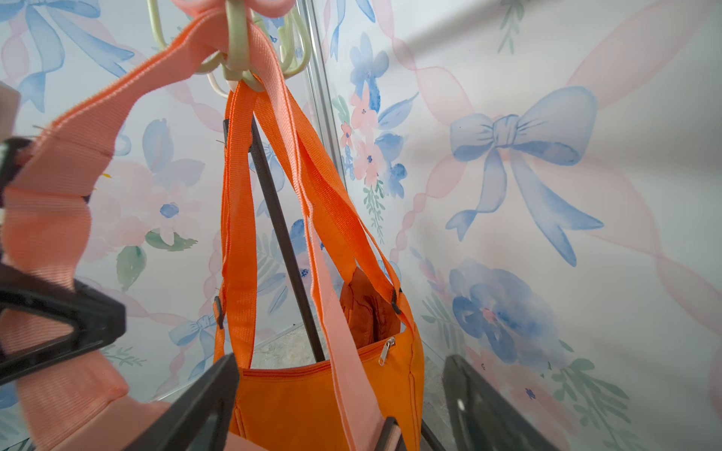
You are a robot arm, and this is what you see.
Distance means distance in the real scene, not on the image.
dist the point at [376, 285] to the point at [535, 386]: 10.0 in
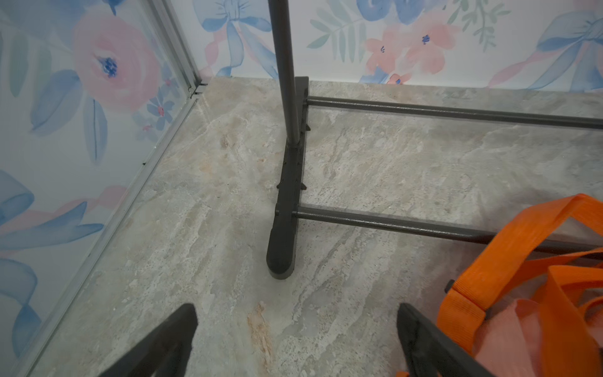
dist the point at [205, 246] to the point at [120, 254]: 3.9 in
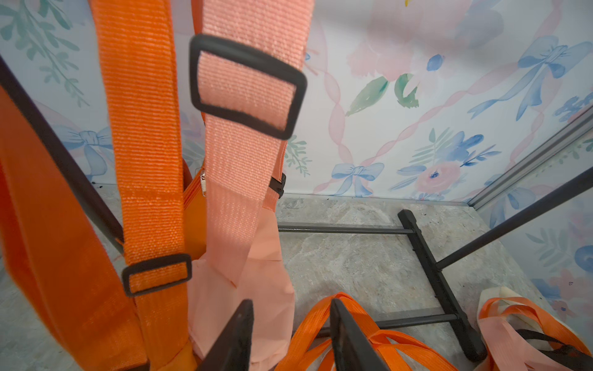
dist the point at [309, 158] to the point at [69, 109]: 16.8 in
